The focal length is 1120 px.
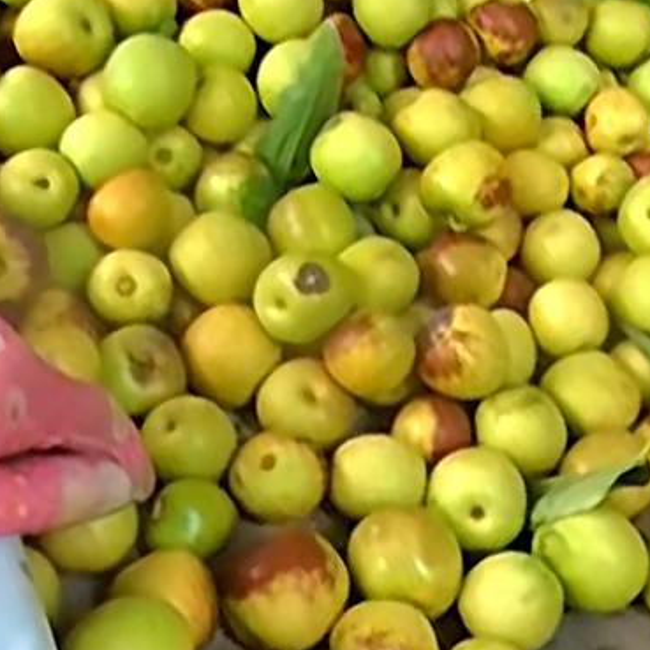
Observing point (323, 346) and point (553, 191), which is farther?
point (553, 191)

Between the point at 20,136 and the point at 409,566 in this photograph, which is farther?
the point at 20,136

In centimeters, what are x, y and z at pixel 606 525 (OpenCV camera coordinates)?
(10.0, 7.1, 40.2)

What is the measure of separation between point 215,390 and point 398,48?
0.635ft

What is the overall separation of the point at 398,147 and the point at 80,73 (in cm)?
15.1

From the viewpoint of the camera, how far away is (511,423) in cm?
43.8

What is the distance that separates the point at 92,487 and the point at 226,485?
0.298 feet

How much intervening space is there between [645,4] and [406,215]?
17.5cm

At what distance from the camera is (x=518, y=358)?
0.47 metres

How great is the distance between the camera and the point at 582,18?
1.801ft

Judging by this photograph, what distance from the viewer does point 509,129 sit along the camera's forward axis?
1.685 feet

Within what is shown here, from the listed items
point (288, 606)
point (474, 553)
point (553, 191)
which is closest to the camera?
point (288, 606)

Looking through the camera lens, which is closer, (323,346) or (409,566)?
(409,566)

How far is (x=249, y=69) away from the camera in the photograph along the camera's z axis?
0.50 metres

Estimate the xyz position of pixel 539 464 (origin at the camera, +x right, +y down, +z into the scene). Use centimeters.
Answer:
(8.4, 5.4, 44.1)

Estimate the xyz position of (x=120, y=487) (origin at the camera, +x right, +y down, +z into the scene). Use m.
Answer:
(-0.062, 0.049, 0.342)

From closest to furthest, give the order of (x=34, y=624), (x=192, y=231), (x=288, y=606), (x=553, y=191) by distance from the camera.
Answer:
(x=34, y=624) → (x=288, y=606) → (x=192, y=231) → (x=553, y=191)

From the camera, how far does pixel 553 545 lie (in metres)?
0.40

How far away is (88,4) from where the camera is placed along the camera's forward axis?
1.573 ft

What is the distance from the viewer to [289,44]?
0.50 metres

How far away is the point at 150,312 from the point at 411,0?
195 millimetres

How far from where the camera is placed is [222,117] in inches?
19.55

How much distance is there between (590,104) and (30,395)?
323mm
